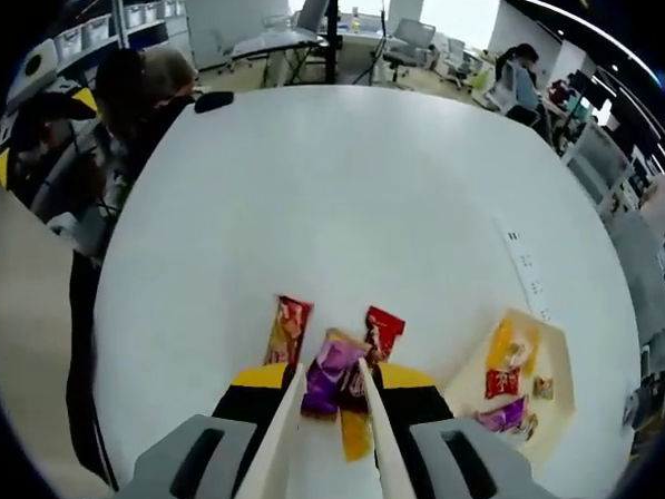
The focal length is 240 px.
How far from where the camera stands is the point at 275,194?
28.3 centimetres

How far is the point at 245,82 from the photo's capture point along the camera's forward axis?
2.370 meters

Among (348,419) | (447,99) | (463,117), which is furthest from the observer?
(447,99)

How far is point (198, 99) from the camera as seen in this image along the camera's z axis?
0.405m

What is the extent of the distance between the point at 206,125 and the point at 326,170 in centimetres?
29.7

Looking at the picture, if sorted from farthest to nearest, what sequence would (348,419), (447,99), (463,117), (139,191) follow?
(447,99)
(463,117)
(139,191)
(348,419)

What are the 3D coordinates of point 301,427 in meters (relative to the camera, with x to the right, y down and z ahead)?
(-0.026, 0.148, 0.155)

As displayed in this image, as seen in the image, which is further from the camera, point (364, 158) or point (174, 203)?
point (364, 158)

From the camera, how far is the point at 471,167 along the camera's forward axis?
13.74 inches

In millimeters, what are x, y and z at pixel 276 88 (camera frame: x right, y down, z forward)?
(-139, -403, 478)

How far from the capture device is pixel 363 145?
1.140ft

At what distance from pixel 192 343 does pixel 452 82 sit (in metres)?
4.701

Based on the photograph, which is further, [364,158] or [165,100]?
[165,100]

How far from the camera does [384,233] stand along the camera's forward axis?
26.0cm

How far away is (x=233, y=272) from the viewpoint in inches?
8.87

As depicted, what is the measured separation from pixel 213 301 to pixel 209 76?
14.213 ft

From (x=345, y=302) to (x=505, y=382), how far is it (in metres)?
0.189

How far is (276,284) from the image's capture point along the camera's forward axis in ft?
0.727

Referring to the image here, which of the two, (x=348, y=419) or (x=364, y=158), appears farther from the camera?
(x=364, y=158)

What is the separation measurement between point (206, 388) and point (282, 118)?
0.433 metres

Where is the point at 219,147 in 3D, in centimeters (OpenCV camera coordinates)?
(-18.7, -17.1, 33.6)

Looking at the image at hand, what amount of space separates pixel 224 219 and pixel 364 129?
28.1cm

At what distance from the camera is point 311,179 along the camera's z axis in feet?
0.978
